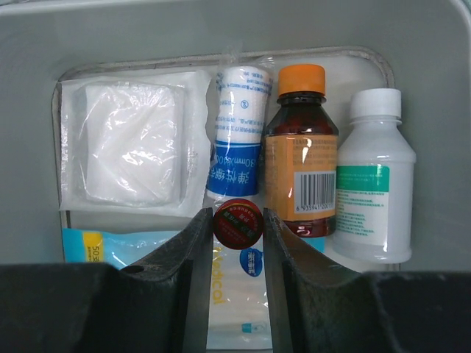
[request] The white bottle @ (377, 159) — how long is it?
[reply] 100 millimeters.
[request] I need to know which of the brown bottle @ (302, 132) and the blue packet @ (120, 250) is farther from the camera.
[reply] The blue packet.
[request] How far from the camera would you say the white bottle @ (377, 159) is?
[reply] 161 millimeters.
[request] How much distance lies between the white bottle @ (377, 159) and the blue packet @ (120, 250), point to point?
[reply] 168 millimeters.
